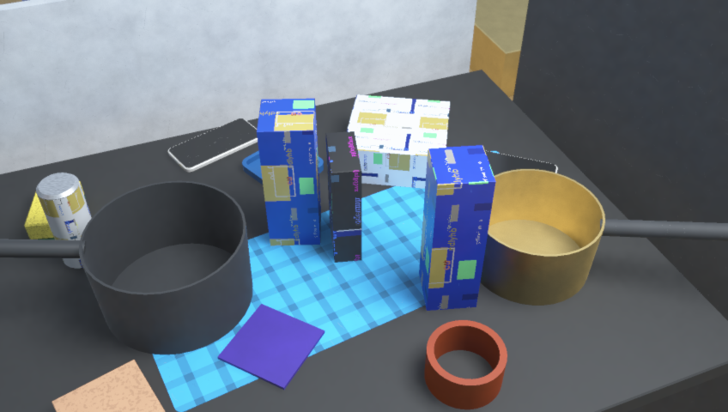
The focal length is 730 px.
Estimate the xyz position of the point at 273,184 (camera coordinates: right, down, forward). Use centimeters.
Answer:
(-12.0, -2.8, 95.9)

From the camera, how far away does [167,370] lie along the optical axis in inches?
34.51

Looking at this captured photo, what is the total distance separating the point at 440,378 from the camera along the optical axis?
81.8 centimetres

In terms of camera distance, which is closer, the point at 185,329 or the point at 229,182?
the point at 185,329

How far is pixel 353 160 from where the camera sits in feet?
3.021

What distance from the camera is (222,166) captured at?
46.16 inches

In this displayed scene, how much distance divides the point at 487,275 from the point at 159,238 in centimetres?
45.4

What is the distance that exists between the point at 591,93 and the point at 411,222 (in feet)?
1.369

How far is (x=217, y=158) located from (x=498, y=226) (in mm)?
463

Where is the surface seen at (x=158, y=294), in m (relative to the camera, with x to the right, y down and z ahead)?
(-0.231, 0.100, 0.816)

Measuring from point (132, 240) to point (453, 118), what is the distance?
585 mm

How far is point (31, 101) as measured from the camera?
1.170m

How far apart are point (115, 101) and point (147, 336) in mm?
512

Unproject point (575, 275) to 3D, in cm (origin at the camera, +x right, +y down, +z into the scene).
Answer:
(27.1, 9.0, 92.9)

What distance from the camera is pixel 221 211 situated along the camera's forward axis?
972mm

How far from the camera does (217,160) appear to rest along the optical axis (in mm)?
1182

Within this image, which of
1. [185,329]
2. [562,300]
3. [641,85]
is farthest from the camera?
[641,85]

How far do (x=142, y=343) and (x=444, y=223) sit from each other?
39.4 centimetres

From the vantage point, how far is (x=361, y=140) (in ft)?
3.653

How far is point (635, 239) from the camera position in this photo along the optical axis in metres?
1.045

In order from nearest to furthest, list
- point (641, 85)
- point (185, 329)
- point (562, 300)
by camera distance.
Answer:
point (185, 329) < point (562, 300) < point (641, 85)

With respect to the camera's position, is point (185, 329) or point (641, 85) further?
point (641, 85)
